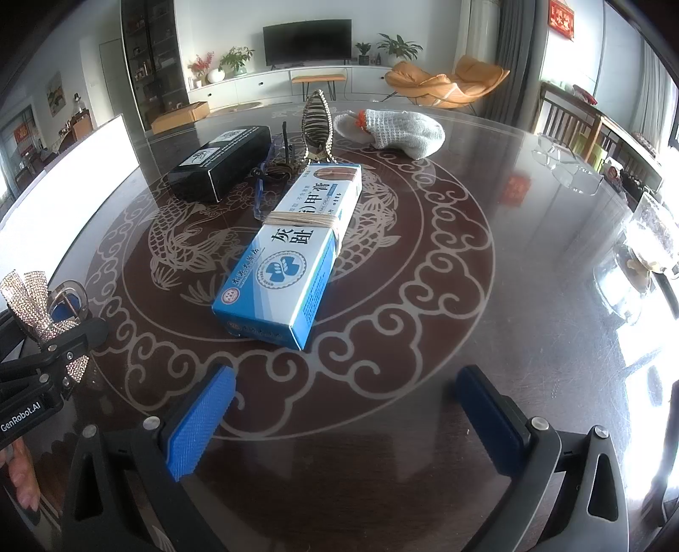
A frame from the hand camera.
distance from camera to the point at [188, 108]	70.9 inches
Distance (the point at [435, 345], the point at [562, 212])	9.7 inches
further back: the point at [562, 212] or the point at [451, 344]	The point at [562, 212]
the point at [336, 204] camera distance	5.8 inches
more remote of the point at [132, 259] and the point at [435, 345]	The point at [132, 259]
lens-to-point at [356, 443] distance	3.8 inches
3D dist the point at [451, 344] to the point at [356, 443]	2.6 inches
